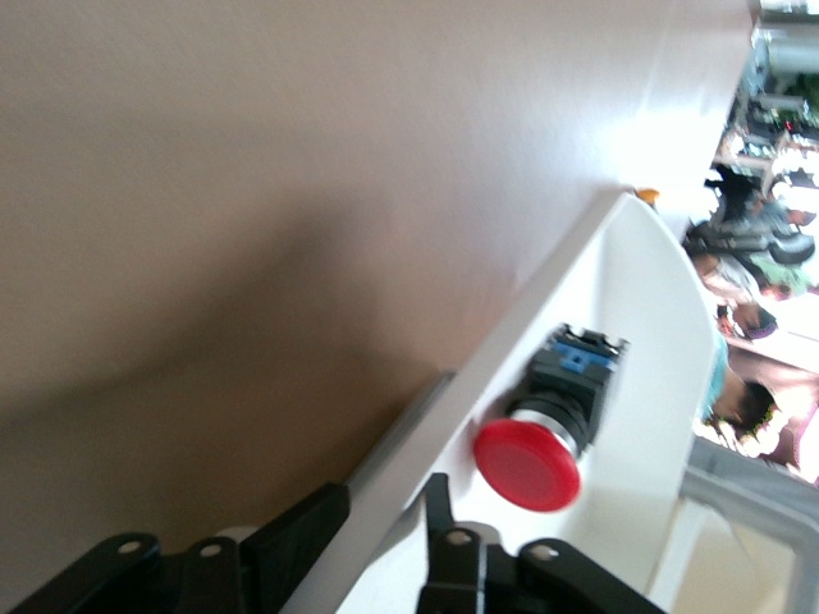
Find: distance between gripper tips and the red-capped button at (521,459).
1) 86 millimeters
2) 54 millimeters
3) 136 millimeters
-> 2
